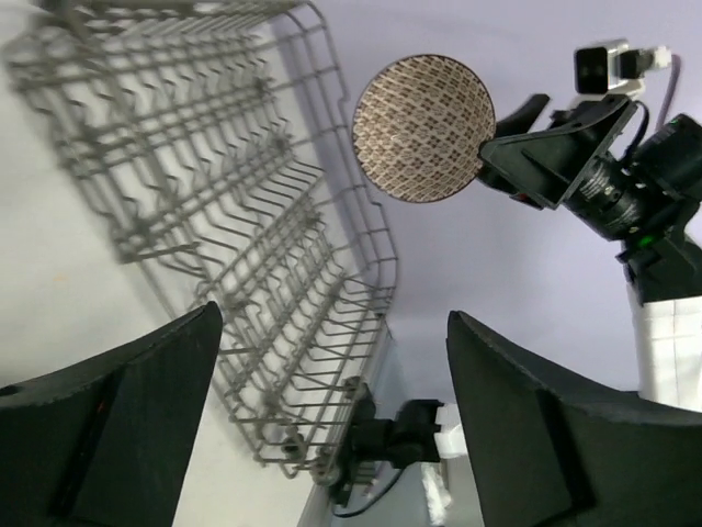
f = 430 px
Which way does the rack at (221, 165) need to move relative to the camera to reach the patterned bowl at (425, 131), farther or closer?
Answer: Closer.
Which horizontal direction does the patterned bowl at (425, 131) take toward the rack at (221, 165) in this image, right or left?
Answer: Left.
